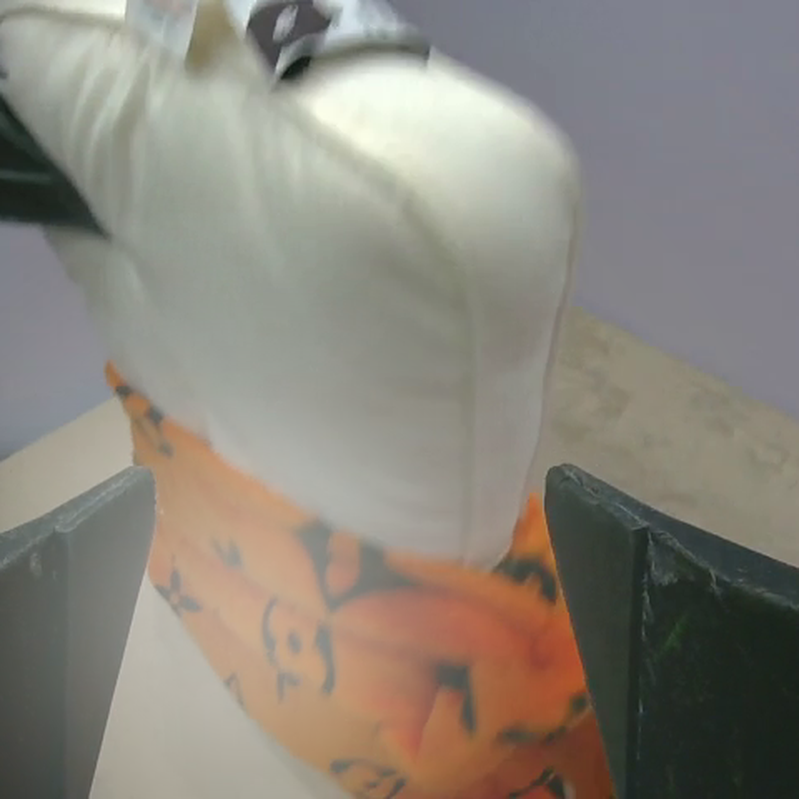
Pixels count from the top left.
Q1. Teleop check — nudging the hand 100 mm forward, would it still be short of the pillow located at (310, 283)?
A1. No

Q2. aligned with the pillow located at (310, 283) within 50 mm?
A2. Yes

